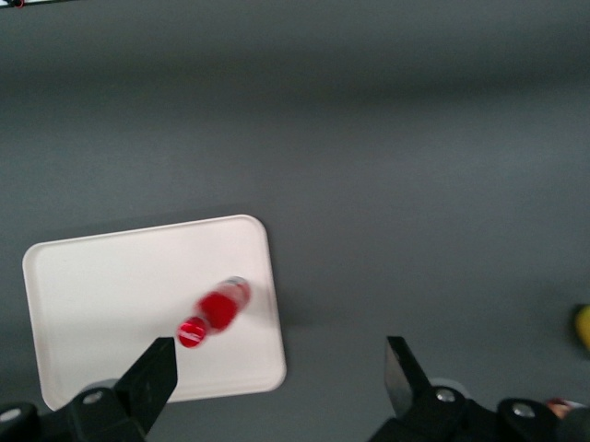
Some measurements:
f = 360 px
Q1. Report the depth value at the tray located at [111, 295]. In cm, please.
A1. Approx. 51.0 cm

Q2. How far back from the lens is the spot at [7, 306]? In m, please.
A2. Approx. 0.510 m

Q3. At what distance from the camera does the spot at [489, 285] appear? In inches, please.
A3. Approx. 19.5 in

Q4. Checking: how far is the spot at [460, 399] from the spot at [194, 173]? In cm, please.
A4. Approx. 46.8 cm

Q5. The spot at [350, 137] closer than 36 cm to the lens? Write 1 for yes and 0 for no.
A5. 0

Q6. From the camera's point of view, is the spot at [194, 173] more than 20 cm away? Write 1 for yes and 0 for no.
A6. 1

